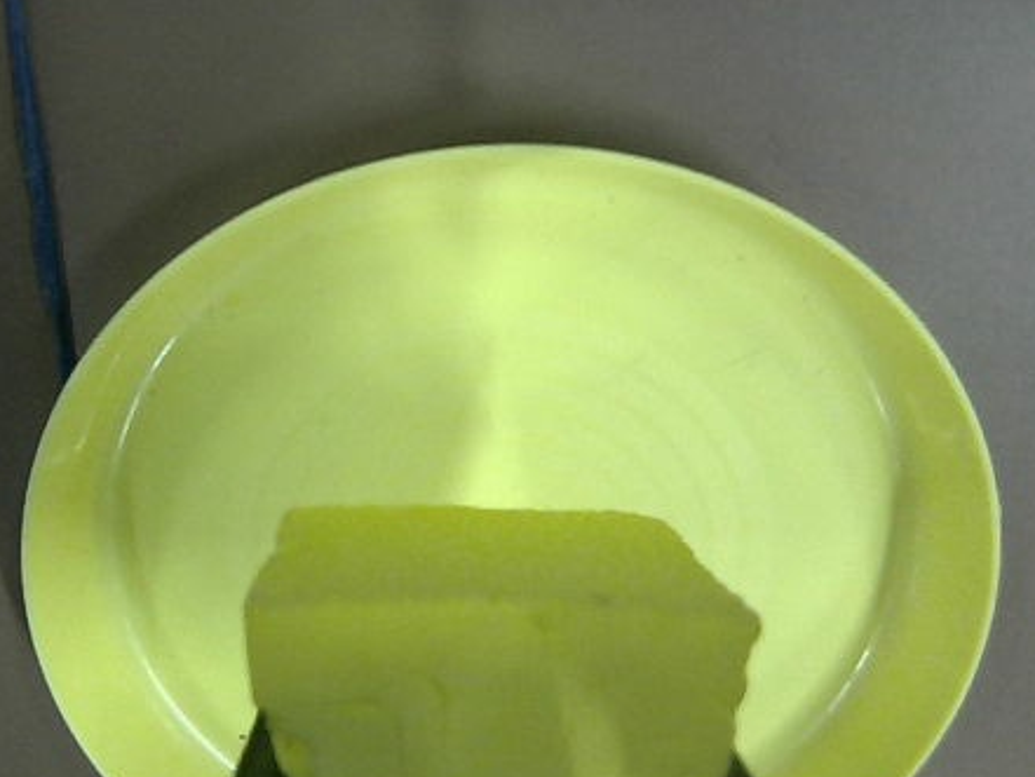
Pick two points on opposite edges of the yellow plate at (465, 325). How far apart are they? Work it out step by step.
Physical span ≈ 21.1 cm
Edges: (31, 481), (991, 477)
Span in pixels = sqrt((991 - 31)^2 + (481 - 477)^2) = 960 px
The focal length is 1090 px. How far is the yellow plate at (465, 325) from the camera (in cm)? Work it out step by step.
Distance = focal length * physical span / span in pixels = 1090 * 21.1 / 960 = 24.0 cm
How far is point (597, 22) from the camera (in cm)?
21.8
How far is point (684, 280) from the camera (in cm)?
22.9
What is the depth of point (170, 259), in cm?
23.6
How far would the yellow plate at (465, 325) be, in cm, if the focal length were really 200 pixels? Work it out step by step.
Distance = focal length * physical span / span in pixels = 200 * 21.1 / 960 = 4.4 cm
